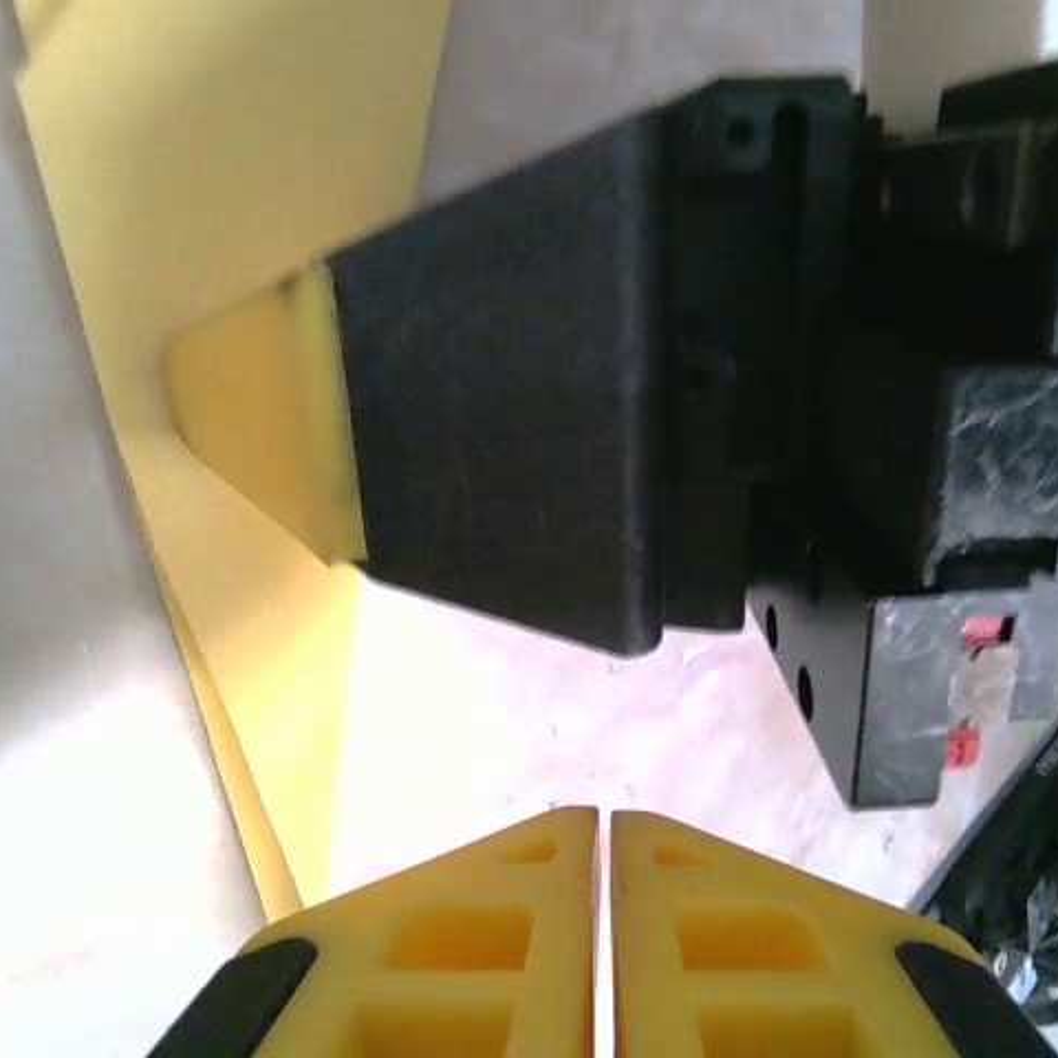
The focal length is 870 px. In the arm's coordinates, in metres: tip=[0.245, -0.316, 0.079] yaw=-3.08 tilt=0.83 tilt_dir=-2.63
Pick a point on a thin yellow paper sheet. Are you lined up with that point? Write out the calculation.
Thin yellow paper sheet: at (223, 142)
Going straight down, the gripper lands at: (323, 711)
Offset right in the image ≈ -0.012 m
Offset up in the image ≈ 0.085 m
Image right, in the arm's axes = (cos(yaw), sin(yaw)) = (cos(-3.08), sin(-3.08)) = (-0.998, -0.062)
Image up, in the arm's axes = (-sin(yaw), cos(yaw)) = (0.062, -0.998)
Move = offset right × image right + offset up × image up = -0.012 × (-0.998, -0.062) + 0.085 × (0.062, -0.998) = (0.017, -0.084) m
Target = tip + move = (0.245, -0.316) + (0.017, -0.084) = (0.262, -0.400) m
Distance to move = √(0.017² + (-0.084)²) = 0.086 m
Lined up (within 0.02 m)? 0.086 ≥ 0.02, so no
